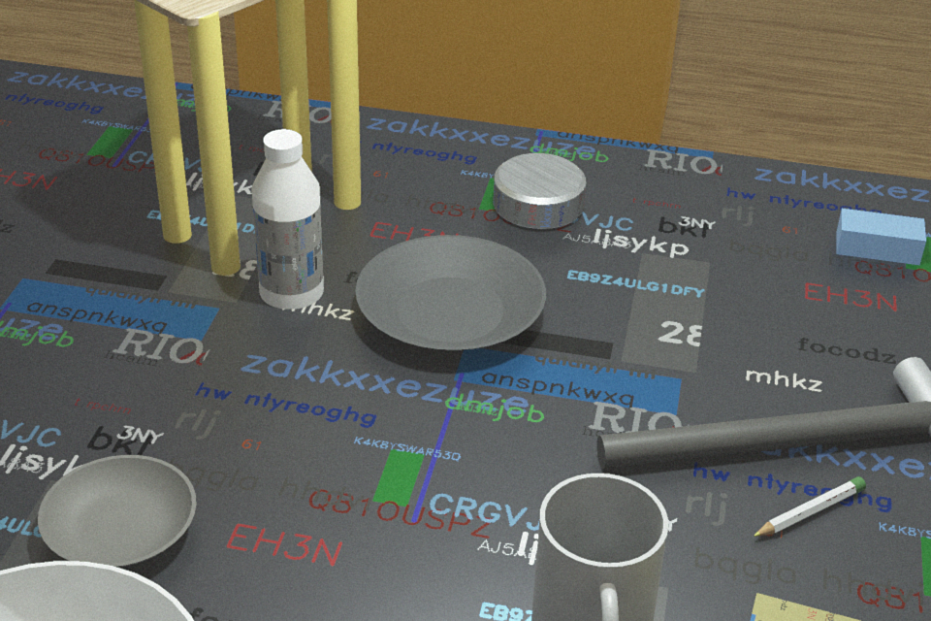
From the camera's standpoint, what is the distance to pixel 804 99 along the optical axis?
296.3 centimetres

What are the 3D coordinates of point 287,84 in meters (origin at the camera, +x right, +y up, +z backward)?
(-0.162, 0.206, -1.317)

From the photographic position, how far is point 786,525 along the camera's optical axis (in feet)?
3.38

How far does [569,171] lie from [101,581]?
0.62 m

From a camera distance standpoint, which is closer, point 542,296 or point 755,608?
point 755,608

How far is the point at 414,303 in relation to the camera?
4.026 feet

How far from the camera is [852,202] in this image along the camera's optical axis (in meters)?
1.38

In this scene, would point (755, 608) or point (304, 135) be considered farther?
point (304, 135)

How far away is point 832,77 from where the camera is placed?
304.2cm

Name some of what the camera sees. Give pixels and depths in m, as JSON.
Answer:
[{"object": "plate", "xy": [450, 292], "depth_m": 1.240}, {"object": "bottle", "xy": [287, 225], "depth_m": 1.170}]

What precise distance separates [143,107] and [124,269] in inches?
11.11

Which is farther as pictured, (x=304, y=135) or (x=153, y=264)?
(x=304, y=135)

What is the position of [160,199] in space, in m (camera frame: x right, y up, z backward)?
(-0.268, 0.098, -1.270)

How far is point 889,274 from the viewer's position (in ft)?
4.22

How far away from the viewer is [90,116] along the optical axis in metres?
1.46

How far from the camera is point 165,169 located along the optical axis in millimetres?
1246

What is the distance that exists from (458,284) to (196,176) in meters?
0.30

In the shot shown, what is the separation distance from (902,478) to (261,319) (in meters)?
0.53
